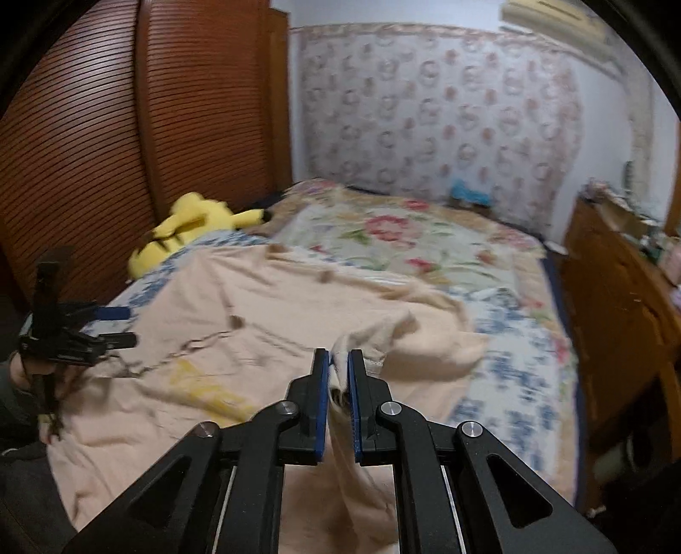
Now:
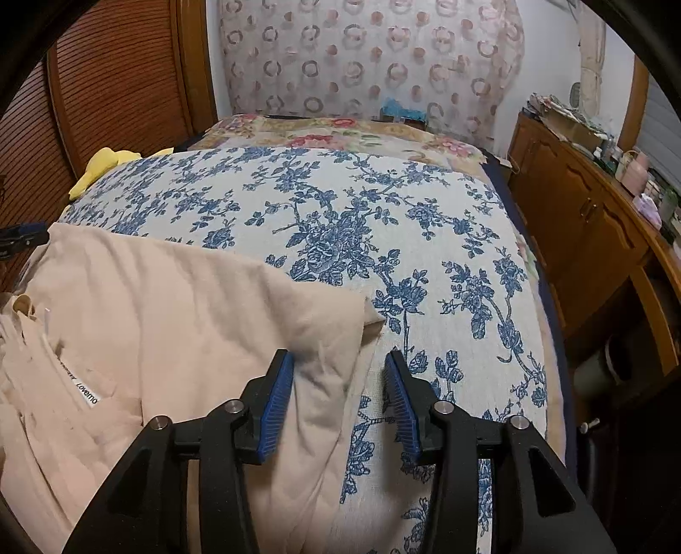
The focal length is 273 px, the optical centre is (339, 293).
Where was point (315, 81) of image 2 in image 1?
[390, 153]
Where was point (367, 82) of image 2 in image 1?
[439, 159]
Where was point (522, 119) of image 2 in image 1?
[578, 204]
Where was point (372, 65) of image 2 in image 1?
[444, 143]
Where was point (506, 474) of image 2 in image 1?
on the gripper
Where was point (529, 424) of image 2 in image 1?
on the gripper
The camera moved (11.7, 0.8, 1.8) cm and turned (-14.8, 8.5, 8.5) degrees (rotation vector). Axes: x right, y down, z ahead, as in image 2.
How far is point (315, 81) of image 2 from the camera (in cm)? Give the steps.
Match in image 1: (390, 153)
Lens distortion: too large to triangulate
Depth ≈ 161.2 cm
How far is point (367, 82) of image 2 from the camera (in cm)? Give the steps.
Match in image 1: (439, 159)
Lens distortion: too large to triangulate
Depth ≈ 155.3 cm
